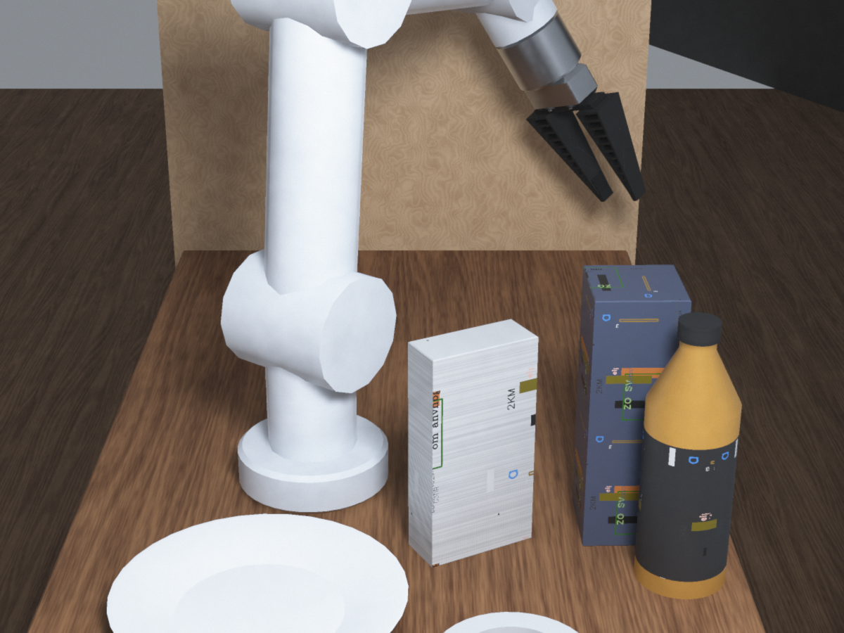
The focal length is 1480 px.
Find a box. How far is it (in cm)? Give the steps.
Position in the image: (471, 440)
Opposite edges: (472, 328), (472, 555)
Apparent span = 555 - 328 = 227 px
Actual span ≈ 17.8 cm
Depth = focal length * actual span / apparent span = 1480 * 17.8 / 227 = 116.1 cm
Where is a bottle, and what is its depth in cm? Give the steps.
Position in the image: (688, 468)
Opposite edges: (675, 597), (702, 312)
Apparent span = sqrt((702 - 675)^2 + (597 - 312)^2) = 286 px
Actual span ≈ 21.3 cm
Depth = focal length * actual span / apparent span = 1480 * 21.3 / 286 = 110.2 cm
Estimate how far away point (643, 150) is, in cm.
482.5
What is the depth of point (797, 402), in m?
3.148
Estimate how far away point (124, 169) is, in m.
4.628
